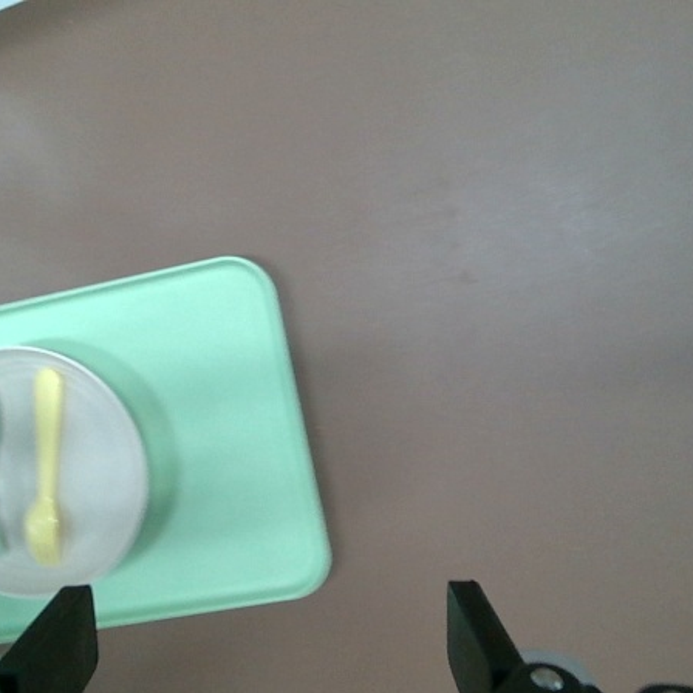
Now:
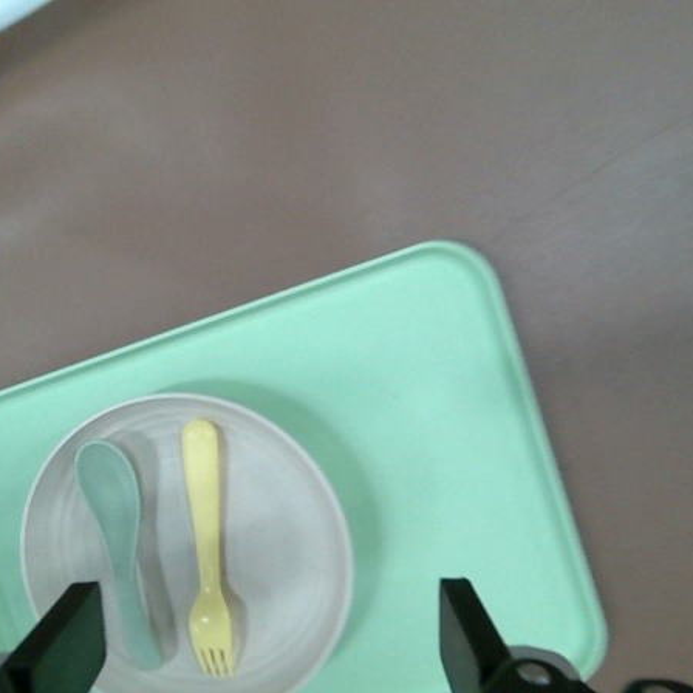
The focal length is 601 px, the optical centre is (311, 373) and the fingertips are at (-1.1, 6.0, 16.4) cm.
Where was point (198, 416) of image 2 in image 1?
[48, 366]
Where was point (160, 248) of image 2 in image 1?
[32, 233]
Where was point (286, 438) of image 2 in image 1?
[109, 390]
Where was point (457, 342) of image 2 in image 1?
[244, 334]
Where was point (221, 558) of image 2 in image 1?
[56, 477]
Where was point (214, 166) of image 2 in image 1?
[79, 175]
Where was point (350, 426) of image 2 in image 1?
[161, 387]
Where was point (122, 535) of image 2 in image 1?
out of view
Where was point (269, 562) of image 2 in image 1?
[92, 483]
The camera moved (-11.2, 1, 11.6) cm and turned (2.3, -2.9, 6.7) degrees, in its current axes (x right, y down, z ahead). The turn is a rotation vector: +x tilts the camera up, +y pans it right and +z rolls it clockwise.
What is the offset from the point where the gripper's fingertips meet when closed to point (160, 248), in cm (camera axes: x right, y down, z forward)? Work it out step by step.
In image 1: (32, 233)
Lens distortion: small
Corrected for the turn = (32, 233) rotated by (-2.3, 2.9, -6.7) degrees = (57, 292)
Parallax in x = 57 - 160 = -103 px
Pixels from centre = 57 - 311 = -254 px
Depth = (focal length * move right - pixels from centre * move ahead) / parallax = (601 * (-11.2) - (-254) * 11.6) / (-103) = (-6731.2 - (-2946.4)) / (-103) = -3784.8 / (-103) = 36.7 cm
Right of the camera = (x - centre x) * depth / focal length = (160 - 311) * 36.7 / 601 = -9.2 cm
Down from the camera = (y - centre y) * depth / focal length = (248 - 373) * 36.7 / 601 = -7.6 cm
From the fingertips = (right, down, depth) - fingertips = (-9.2, -7.6, 36.7) - (-1.1, 6.0, 16.4) = (-8.1, -13.6, 20.3) cm
If I closed now, would that point be between the fingertips? no
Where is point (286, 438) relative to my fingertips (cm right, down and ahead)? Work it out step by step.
In image 1: (109, 390)
Lens distortion: small
Corrected for the turn = (109, 390) rotated by (-2.3, 2.9, -6.7) degrees = (146, 435)
Parallax in x = 146 - 286 = -140 px
Pixels from centre = 146 - 311 = -165 px
Depth = (focal length * move right - pixels from centre * move ahead) / parallax = (601 * (-11.2) - (-165) * 11.6) / (-140) = (-6731.2 - (-1914)) / (-140) = -4817.2 / (-140) = 34.4 cm
Right of the camera = (x - centre x) * depth / focal length = (286 - 311) * 34.4 / 601 = -1.4 cm
Down from the camera = (y - centre y) * depth / focal length = (438 - 373) * 34.4 / 601 = 3.7 cm
From the fingertips = (right, down, depth) - fingertips = (-1.4, 3.7, 34.4) - (-1.1, 6.0, 16.4) = (-0.3, -2.3, 18.0) cm
If I closed now, would that point be between the fingertips? no
